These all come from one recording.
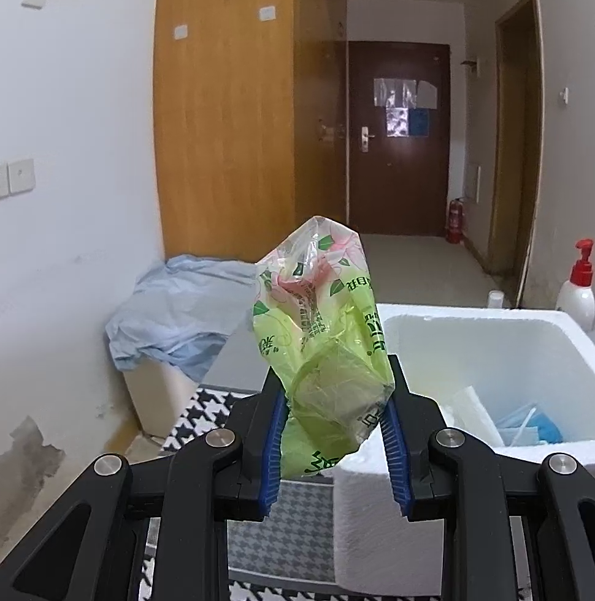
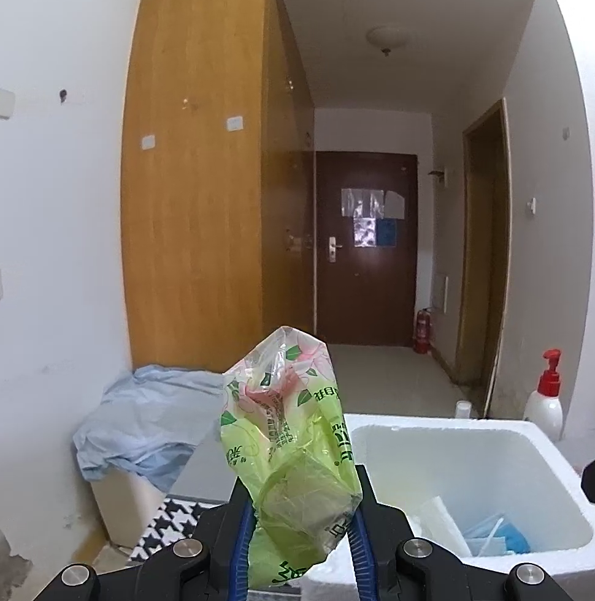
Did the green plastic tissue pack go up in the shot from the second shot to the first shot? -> Yes
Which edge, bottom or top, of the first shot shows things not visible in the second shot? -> Bottom
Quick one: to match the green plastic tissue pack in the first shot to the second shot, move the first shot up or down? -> Down
